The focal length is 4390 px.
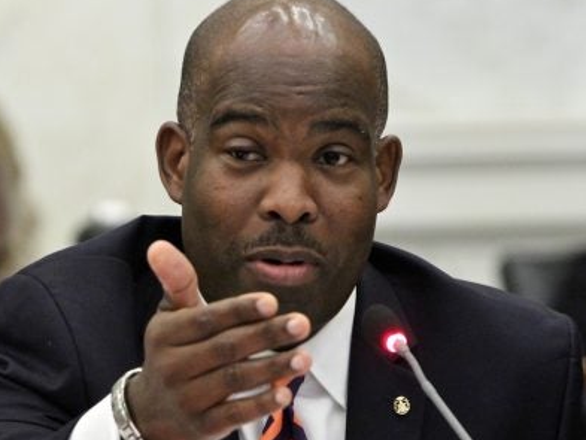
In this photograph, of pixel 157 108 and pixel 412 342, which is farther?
pixel 157 108

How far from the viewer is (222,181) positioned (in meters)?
4.80

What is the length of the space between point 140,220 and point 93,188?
6.41m

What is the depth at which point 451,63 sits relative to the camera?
12.3 meters

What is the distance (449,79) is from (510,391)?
712cm

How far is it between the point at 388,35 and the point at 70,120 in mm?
1026

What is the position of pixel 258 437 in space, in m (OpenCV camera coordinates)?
(-0.04, 0.25, 5.03)

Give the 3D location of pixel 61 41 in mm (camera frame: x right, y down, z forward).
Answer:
(-616, -477, 11720)

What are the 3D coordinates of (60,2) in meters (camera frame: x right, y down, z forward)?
(-0.62, -0.58, 11.71)

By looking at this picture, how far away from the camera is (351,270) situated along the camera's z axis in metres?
4.98

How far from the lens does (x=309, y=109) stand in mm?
4760

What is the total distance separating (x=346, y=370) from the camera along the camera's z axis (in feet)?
17.1

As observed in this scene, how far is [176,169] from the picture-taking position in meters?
5.18

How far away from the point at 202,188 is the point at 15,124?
6.92m

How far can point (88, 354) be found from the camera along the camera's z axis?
16.3 feet

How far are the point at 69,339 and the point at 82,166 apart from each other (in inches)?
268

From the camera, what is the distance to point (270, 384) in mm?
3979

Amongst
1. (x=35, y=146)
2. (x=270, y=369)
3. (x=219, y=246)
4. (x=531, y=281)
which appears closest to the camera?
(x=270, y=369)

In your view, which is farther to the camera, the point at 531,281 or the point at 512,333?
the point at 531,281

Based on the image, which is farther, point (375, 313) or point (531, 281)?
point (531, 281)

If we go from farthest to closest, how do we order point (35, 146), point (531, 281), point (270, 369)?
point (35, 146), point (531, 281), point (270, 369)

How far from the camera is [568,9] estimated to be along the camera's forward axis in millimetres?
12343

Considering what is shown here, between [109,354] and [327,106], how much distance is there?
41cm
